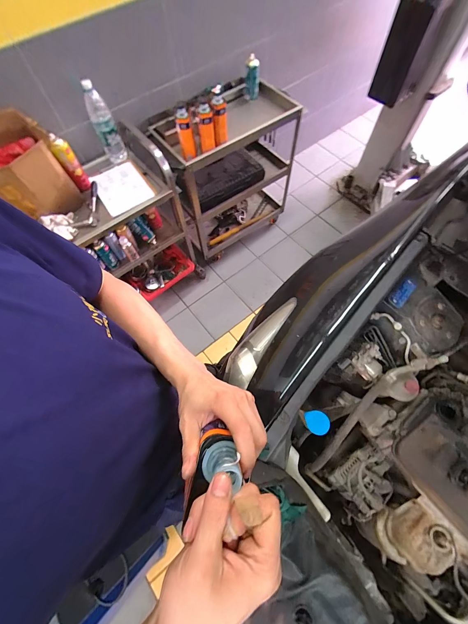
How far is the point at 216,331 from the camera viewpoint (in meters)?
1.76

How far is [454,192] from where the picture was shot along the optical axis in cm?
85.0

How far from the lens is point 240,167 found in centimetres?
158.4

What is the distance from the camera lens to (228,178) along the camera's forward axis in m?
1.60

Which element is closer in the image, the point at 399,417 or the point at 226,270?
the point at 399,417

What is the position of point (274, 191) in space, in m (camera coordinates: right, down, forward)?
(0.333, -0.992, 2.226)

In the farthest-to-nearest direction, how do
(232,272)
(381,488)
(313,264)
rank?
1. (232,272)
2. (313,264)
3. (381,488)

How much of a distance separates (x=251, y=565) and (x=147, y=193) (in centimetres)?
134.5

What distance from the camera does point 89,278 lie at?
39.5 centimetres

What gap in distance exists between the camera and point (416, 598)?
80.7cm

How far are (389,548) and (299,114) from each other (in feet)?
5.76

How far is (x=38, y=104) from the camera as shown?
1.12 metres

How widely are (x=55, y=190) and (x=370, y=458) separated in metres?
1.44

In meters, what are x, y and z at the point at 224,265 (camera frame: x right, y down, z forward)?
(-0.067, -0.340, 1.973)

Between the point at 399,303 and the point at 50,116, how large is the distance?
5.084 feet

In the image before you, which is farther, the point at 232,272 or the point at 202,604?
the point at 232,272

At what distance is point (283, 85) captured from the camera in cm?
195.5

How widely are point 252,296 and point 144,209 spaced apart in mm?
883

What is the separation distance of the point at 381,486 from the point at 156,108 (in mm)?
1816

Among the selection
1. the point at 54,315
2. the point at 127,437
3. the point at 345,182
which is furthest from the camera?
the point at 345,182

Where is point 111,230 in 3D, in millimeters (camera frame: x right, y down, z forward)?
(-568, -379, 1257)

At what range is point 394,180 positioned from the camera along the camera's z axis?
192.6cm

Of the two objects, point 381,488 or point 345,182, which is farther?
point 345,182
